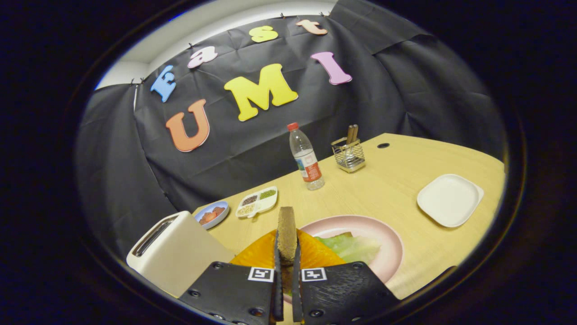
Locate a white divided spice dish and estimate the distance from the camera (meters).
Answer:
[257, 201], 0.487 meters

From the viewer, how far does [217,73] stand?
63.3 centimetres

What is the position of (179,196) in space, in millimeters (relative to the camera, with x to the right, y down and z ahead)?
(-745, 238, 714)

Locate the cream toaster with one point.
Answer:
(173,251)

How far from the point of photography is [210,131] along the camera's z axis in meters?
0.718

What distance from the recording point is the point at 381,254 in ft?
0.436

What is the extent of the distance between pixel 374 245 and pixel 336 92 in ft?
2.895

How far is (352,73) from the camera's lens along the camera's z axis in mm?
714

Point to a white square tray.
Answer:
(450, 200)

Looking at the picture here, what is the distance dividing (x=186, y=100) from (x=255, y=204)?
33.47 inches

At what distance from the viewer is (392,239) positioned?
0.461 ft

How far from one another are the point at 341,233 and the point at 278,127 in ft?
2.241

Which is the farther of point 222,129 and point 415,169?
point 222,129

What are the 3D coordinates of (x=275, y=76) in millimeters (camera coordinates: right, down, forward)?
(-104, -593, 699)

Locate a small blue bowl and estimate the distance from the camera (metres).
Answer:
[212,214], 0.478 metres

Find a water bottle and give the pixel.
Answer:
(306,158)

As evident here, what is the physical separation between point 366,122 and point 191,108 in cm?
111.3

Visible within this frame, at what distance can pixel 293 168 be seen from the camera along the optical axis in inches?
32.56

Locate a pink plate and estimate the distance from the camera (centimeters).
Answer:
(387, 243), 14.2 centimeters

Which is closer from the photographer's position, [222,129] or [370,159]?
[370,159]

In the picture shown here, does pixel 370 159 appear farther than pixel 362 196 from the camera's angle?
Yes

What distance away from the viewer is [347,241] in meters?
0.172

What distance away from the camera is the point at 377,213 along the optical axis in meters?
0.237
